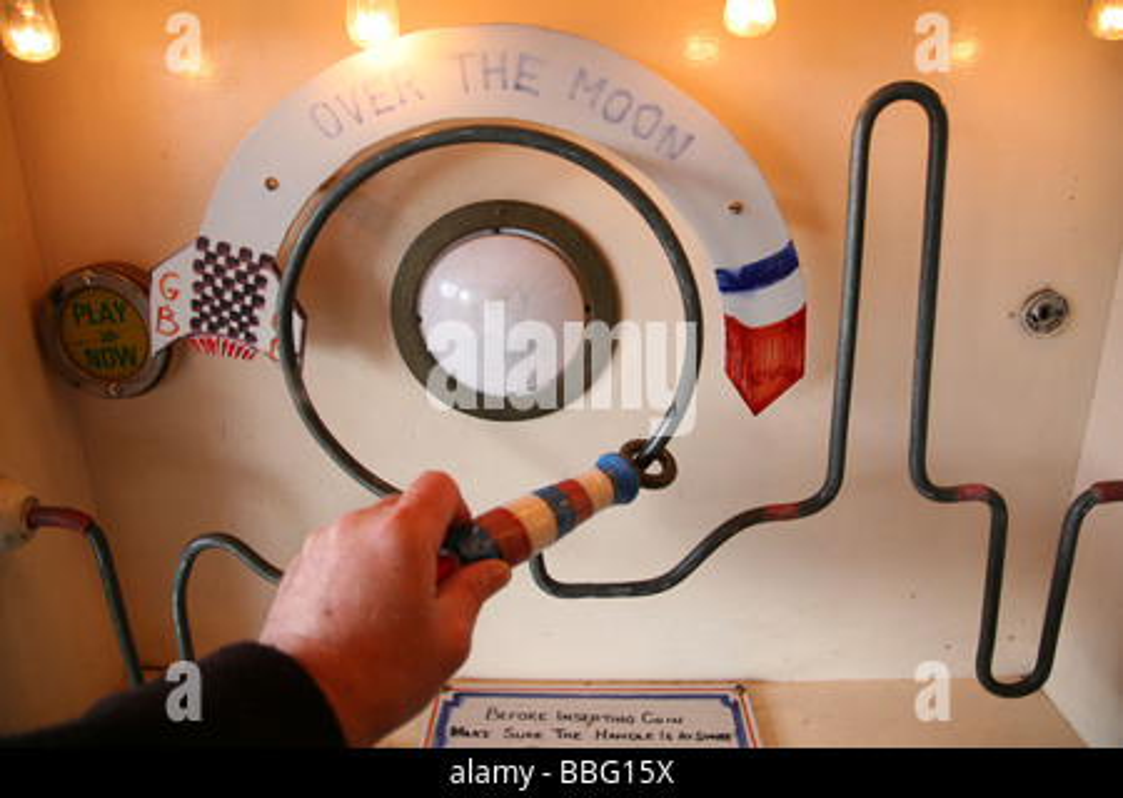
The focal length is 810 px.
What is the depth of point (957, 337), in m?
0.50
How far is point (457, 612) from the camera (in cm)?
31.2
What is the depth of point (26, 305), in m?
0.49
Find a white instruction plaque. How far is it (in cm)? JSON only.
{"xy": [592, 716], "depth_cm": 54.1}
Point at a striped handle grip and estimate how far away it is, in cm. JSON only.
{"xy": [540, 517], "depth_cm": 36.3}
